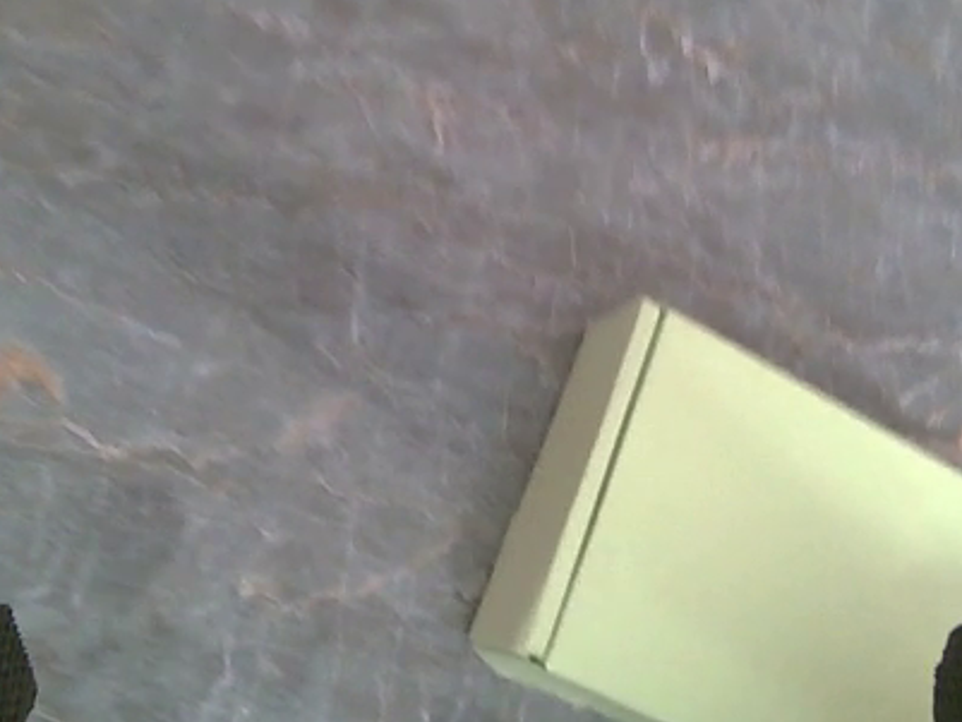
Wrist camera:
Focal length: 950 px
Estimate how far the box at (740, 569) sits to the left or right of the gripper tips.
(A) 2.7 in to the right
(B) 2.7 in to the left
A

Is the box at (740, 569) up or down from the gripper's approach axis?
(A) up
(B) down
B

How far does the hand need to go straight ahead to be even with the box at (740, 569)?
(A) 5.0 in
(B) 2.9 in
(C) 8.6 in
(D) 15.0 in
A

